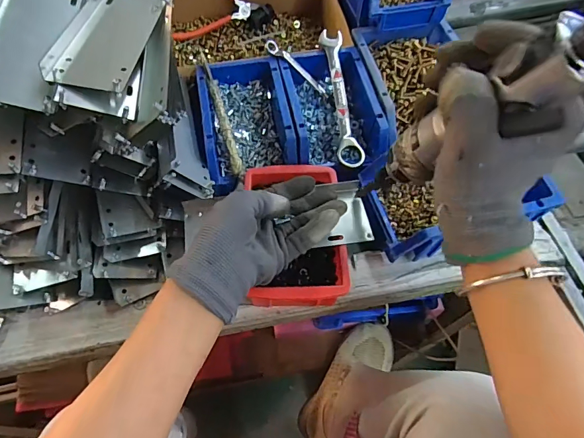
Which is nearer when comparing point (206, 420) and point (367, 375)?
point (367, 375)

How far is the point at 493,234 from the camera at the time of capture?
0.26 metres

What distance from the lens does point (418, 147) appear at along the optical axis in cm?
29.1

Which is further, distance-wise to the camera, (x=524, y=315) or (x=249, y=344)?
(x=249, y=344)

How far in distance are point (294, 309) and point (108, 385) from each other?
0.636ft

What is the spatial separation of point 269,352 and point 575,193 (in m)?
0.66

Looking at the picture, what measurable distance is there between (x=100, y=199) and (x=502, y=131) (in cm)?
35.1

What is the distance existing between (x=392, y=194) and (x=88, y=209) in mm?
325

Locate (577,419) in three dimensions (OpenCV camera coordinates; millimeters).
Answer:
(161, 115, 246)

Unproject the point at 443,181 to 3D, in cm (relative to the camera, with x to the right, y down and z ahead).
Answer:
(9.4, -2.3, 25.8)

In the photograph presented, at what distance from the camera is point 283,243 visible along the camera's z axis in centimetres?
35.1

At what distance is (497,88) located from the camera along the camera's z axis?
229 millimetres

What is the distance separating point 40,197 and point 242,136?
235mm

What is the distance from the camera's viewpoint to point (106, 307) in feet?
1.28

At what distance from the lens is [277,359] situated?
0.74 meters

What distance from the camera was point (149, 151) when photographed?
15.31 inches

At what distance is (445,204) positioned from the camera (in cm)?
26.7

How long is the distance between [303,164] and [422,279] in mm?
173

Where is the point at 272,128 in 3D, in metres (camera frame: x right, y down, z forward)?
(-0.026, -0.113, 0.490)

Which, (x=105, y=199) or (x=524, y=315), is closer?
(x=524, y=315)

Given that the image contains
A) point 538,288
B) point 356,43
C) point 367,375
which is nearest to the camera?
point 538,288

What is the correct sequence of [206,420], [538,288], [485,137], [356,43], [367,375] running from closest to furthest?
1. [485,137]
2. [538,288]
3. [356,43]
4. [367,375]
5. [206,420]

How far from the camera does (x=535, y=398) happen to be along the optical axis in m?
0.26
